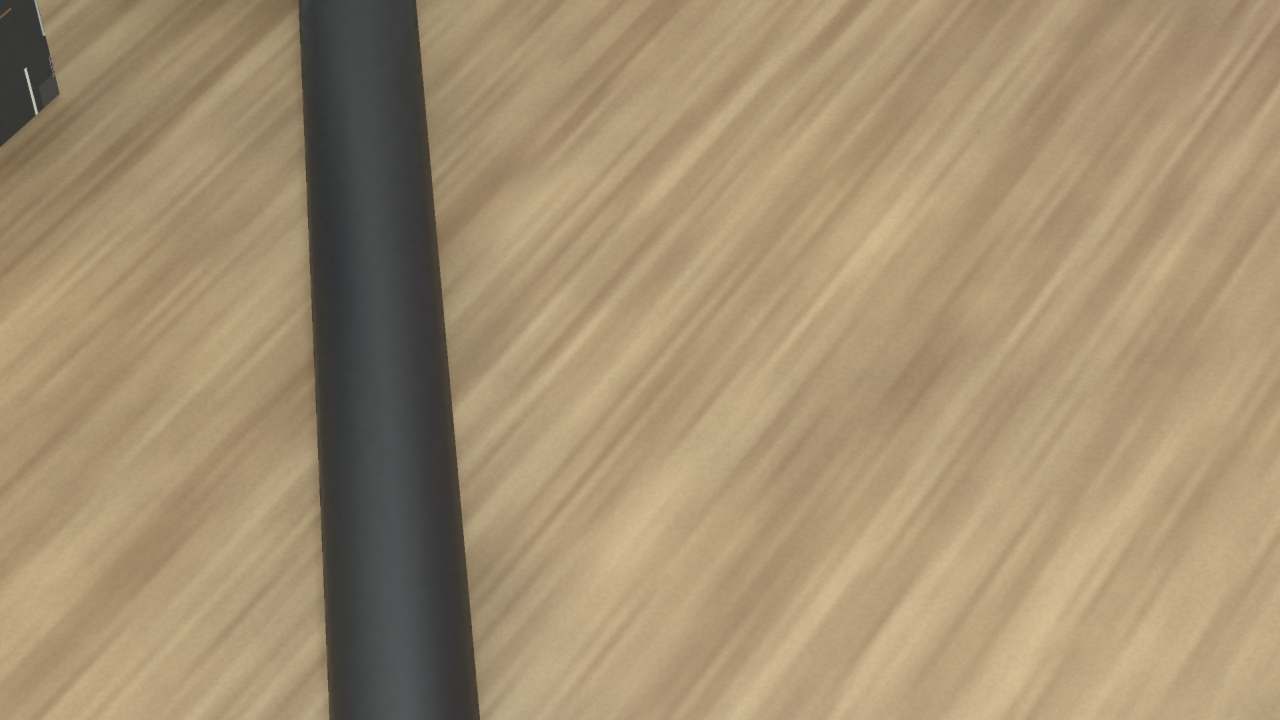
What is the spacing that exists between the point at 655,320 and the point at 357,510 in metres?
0.088

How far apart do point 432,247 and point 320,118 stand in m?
0.041

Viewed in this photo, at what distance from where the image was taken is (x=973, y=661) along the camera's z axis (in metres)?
0.483

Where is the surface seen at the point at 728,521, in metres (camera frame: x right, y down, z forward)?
(0.016, 0.030, 0.506)

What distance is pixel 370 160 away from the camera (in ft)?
1.768

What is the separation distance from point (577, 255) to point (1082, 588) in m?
0.126

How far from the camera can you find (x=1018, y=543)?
501mm

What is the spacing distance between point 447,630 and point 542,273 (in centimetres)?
10.9

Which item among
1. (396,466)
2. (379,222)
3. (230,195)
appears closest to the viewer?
(396,466)

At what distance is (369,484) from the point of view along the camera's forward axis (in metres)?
0.482

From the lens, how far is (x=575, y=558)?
502mm

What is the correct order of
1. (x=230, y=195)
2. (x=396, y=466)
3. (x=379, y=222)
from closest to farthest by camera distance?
(x=396, y=466) < (x=379, y=222) < (x=230, y=195)

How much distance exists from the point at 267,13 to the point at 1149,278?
0.203 metres

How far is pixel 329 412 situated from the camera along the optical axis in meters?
0.500

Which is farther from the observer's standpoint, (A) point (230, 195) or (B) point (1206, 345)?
(A) point (230, 195)

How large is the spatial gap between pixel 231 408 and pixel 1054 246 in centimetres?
16.5

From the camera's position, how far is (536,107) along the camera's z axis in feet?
1.923

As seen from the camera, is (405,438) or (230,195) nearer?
(405,438)

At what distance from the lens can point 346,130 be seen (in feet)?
1.789

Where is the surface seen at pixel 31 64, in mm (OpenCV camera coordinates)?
(-128, -62, 581)

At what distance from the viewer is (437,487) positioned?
48.6 centimetres

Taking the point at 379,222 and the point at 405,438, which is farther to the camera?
the point at 379,222

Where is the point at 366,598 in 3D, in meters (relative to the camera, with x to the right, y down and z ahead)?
(-0.046, 0.040, 0.465)
